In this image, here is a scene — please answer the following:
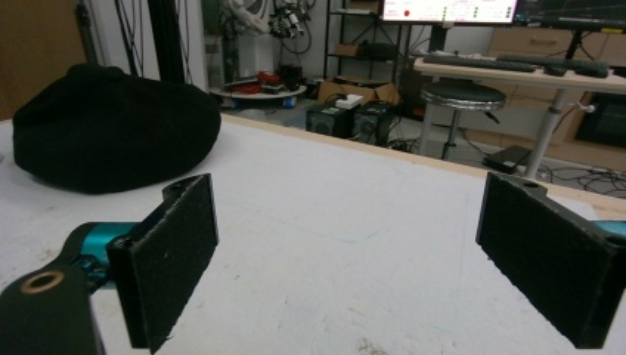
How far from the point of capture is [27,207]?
0.302m

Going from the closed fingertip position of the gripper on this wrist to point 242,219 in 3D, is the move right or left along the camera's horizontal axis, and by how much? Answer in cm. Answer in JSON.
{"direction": "left", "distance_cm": 7.4}

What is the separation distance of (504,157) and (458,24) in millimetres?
968

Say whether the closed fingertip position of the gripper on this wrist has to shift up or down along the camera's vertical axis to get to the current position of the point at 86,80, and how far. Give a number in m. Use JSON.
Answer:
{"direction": "up", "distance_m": 0.108}

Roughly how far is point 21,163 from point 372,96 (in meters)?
2.427

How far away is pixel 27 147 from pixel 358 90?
8.079ft

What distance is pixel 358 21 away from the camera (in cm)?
319.5

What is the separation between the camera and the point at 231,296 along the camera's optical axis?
21.7 centimetres

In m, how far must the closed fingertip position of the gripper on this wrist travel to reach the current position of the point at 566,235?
0.064

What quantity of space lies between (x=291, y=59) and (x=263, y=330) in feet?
11.846

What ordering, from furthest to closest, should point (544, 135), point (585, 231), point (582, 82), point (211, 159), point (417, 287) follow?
point (544, 135), point (582, 82), point (211, 159), point (417, 287), point (585, 231)

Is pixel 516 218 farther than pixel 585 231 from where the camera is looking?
Yes

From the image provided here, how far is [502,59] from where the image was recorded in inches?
60.08

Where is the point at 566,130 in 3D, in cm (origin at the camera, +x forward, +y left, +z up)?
(214.8, -170.8, 31.0)

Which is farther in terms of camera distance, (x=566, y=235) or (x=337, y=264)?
(x=337, y=264)

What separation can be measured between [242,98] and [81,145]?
2762 mm

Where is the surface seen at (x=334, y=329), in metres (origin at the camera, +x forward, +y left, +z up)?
(0.198, -0.013, -0.094)

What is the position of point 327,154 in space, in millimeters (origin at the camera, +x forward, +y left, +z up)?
(439, -19, 30)

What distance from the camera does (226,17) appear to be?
9.413 ft

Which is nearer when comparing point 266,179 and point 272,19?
point 266,179

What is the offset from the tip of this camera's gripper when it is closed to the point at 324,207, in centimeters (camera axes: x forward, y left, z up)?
(20.9, -0.2, -2.4)

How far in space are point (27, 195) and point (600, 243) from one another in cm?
42.8

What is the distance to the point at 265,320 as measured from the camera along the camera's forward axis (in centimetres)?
20.2

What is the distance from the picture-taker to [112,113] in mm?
328

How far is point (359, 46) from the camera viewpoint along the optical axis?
3.052 metres

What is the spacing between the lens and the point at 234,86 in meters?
2.998

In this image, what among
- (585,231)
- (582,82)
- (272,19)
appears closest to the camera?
(585,231)
